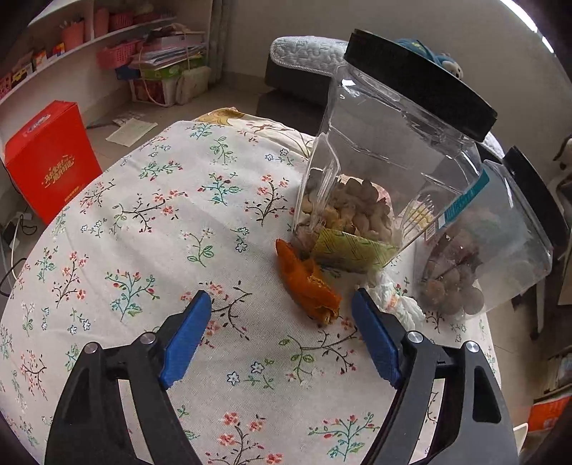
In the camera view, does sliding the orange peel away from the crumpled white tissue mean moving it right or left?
left
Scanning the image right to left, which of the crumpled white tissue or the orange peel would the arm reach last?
the orange peel
